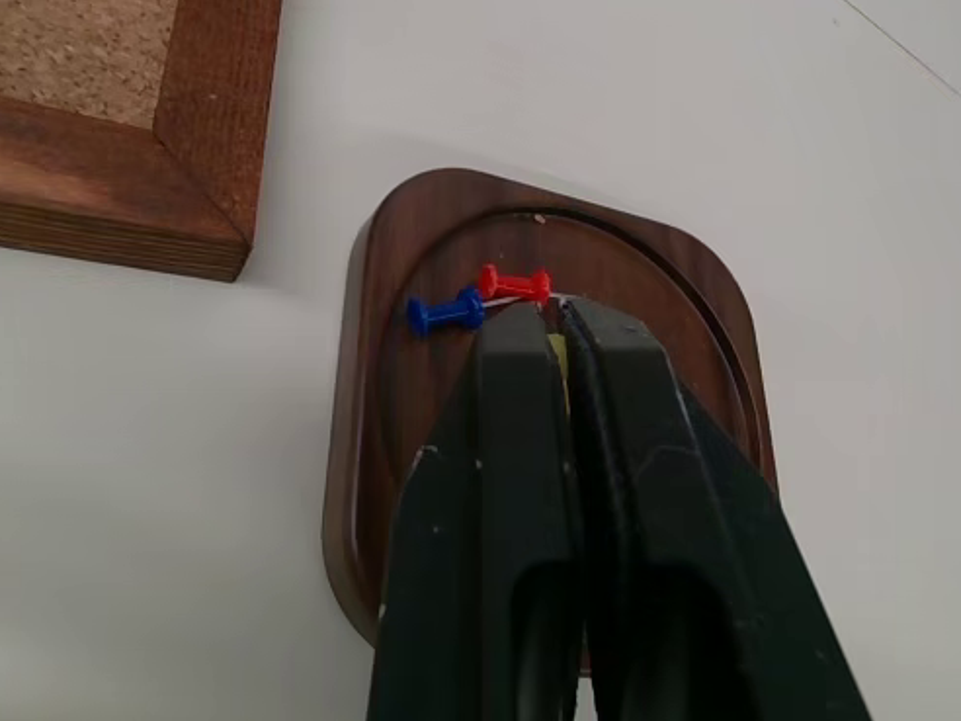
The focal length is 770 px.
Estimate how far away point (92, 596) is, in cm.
10.6
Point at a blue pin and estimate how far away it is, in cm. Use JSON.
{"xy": [418, 315], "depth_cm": 13.7}
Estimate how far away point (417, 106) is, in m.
0.168
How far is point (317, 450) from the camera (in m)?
0.130
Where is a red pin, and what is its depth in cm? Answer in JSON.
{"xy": [489, 286], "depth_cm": 14.5}
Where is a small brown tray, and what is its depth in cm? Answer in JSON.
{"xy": [446, 223], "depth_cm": 14.8}
